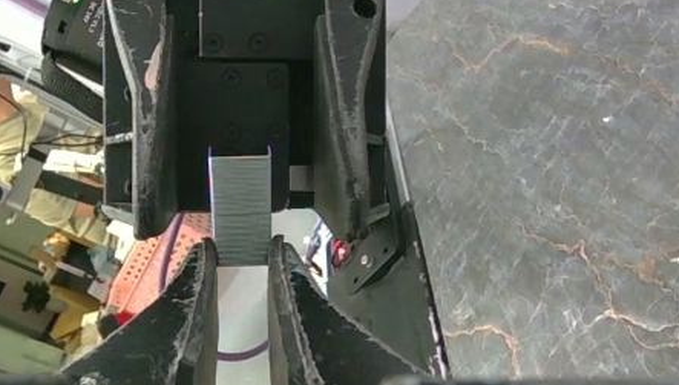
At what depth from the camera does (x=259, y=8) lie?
0.21m

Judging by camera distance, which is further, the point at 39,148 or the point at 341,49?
the point at 39,148

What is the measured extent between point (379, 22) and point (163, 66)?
65 millimetres

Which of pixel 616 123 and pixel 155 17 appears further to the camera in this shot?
pixel 616 123

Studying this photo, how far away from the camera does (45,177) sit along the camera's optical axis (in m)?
1.42

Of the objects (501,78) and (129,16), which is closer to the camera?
(129,16)

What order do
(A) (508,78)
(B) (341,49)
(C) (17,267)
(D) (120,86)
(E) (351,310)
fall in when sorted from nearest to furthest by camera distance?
(B) (341,49), (D) (120,86), (A) (508,78), (E) (351,310), (C) (17,267)

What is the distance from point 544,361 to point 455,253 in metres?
0.12

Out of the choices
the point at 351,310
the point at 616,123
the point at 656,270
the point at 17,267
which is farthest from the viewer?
the point at 17,267

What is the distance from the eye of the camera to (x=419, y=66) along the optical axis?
670 mm

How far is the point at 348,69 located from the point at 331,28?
0.060ft

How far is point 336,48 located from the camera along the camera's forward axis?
0.18 m

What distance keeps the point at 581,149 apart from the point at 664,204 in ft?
0.25

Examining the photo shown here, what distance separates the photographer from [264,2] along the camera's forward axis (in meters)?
0.21

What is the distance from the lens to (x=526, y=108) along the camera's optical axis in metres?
0.48

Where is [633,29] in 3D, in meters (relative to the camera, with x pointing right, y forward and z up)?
(0.176, 0.425, 0.099)

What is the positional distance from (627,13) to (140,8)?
1.152ft

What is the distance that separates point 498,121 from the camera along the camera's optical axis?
0.51 meters

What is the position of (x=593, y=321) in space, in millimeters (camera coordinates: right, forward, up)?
(126, 353, -64)

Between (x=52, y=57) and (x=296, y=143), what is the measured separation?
143 millimetres

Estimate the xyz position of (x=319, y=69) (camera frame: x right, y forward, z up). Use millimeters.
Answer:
(-6, 181, 33)

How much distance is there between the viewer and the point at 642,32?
417 mm

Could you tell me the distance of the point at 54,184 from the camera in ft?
4.68
